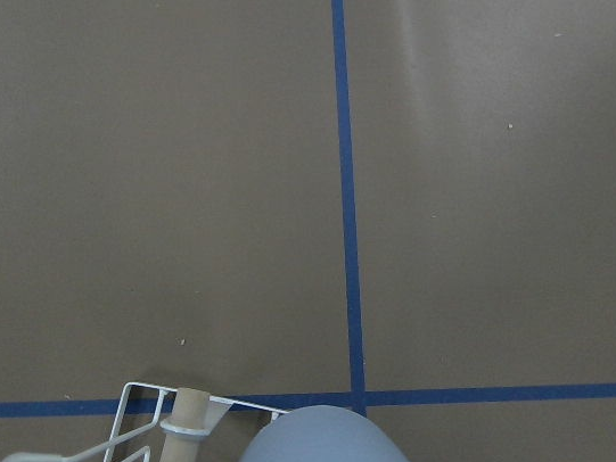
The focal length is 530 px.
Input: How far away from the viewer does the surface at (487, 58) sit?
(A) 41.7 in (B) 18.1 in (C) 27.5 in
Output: B
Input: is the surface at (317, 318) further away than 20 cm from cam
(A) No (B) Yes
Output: B
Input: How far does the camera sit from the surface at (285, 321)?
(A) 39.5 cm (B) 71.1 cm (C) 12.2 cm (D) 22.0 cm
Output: A
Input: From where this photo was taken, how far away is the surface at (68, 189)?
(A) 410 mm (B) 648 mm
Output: A
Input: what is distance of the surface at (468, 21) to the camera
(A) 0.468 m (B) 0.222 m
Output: A
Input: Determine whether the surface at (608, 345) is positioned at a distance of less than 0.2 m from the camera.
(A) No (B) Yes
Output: A
